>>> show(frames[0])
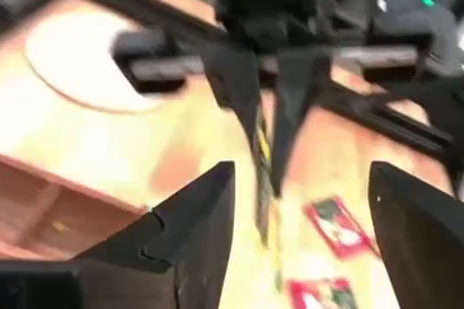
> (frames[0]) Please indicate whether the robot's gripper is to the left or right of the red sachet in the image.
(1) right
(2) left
(2) left
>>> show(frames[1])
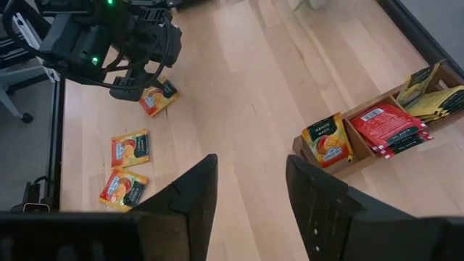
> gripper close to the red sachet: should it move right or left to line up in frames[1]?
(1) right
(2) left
(1) right
